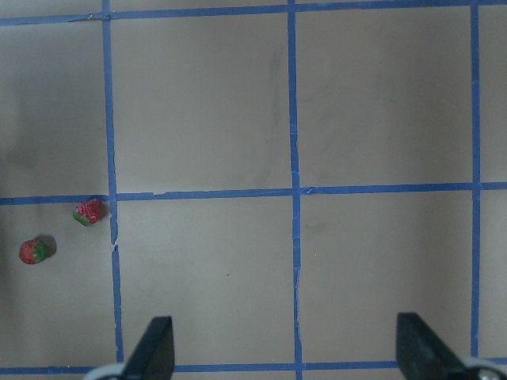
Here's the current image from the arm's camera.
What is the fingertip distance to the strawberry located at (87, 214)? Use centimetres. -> 37.5 centimeters
